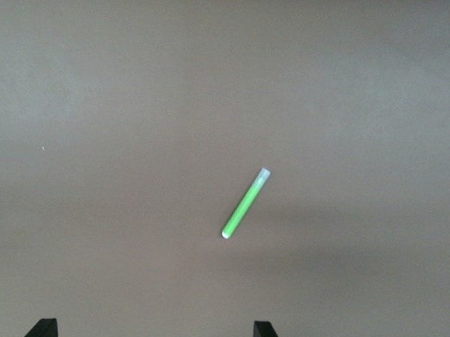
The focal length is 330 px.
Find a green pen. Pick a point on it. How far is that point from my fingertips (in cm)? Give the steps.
Where the fingertips would meet: pixel (159, 327), depth ≈ 16.4 cm
Green pen: pixel (264, 175), depth ≈ 54.4 cm
Ahead = object depth - fingertip depth = 54.4 - 16.4 = 38.0 cm
Right of the fingertips ≈ 14.6 cm
Down from the fingertips ≈ -11.2 cm
Straight-line distance = √(ahead² + right² + down²) = √(38.0² + 14.6² + (-11.2)²) = 42.2 cm
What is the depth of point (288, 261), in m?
0.585
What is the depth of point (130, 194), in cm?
55.8
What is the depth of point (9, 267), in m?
0.585
